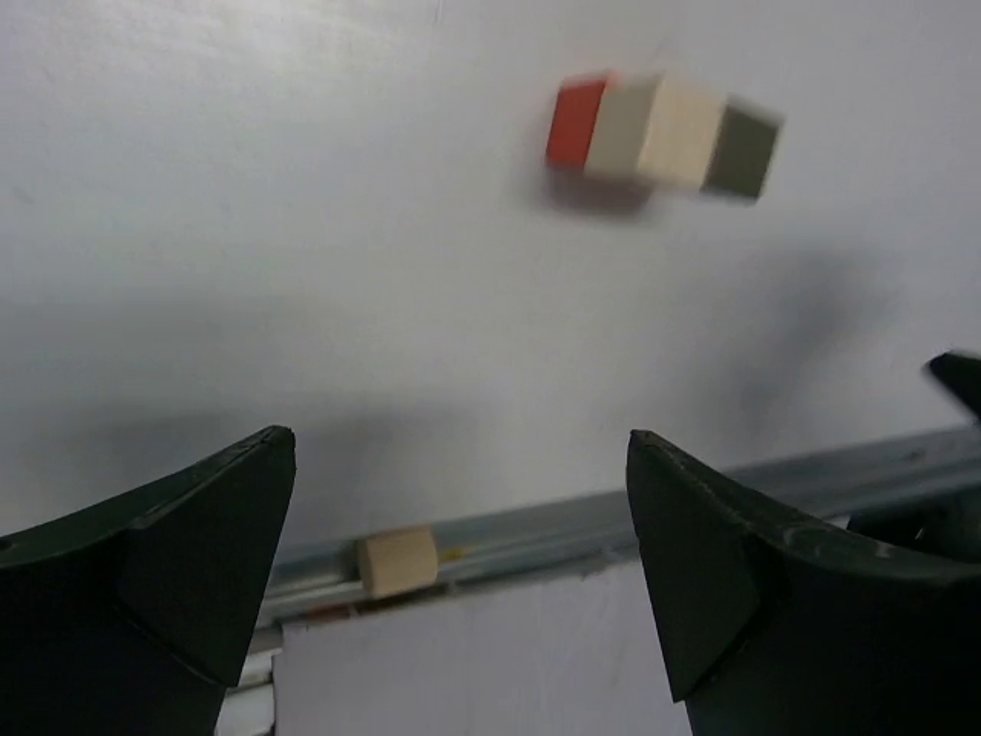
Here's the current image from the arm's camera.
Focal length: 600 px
**Question:** Looking through the back of a transparency of this image, is the beige cube at pixel (x=396, y=560) on the left or right of the red-orange block at pixel (x=580, y=95)?
**Answer:** right

**Question:** A sideways reach starts at the red-orange block at pixel (x=580, y=95) and ends at the beige cube at pixel (x=396, y=560). Which image direction is that, right or left?
**Answer:** left

**Question:** If the robot collected items in top-down order as shown in the photo, which of the beige cube at pixel (x=396, y=560) or the red-orange block at pixel (x=580, y=95) would be collected later?
**Answer:** the beige cube

